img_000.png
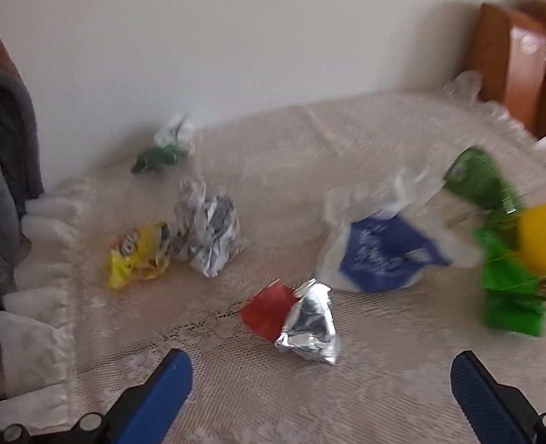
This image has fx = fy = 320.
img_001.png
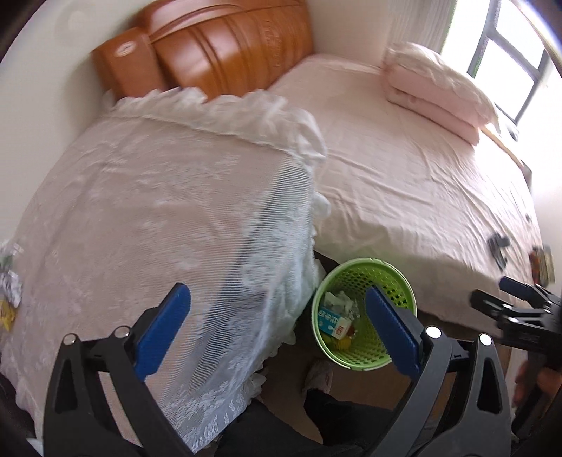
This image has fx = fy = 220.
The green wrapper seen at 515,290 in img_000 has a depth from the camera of 17.3 cm.
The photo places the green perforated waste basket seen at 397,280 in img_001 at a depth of 47.6 cm.
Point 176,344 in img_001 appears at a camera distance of 15.8 cm.
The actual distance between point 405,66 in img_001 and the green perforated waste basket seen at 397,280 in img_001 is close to 98.4 cm.
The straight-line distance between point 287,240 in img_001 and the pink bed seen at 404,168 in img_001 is 66.8 cm.
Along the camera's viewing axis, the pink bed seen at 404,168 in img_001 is 67.2 cm out.
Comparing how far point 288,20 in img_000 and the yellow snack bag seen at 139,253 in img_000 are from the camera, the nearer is the yellow snack bag seen at 139,253 in img_000.
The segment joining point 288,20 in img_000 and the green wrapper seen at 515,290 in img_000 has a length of 40.8 cm.
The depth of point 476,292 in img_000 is 21.0 cm.
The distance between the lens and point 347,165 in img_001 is 66.1 cm.
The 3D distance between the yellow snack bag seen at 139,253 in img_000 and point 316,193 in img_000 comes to 16.8 cm.
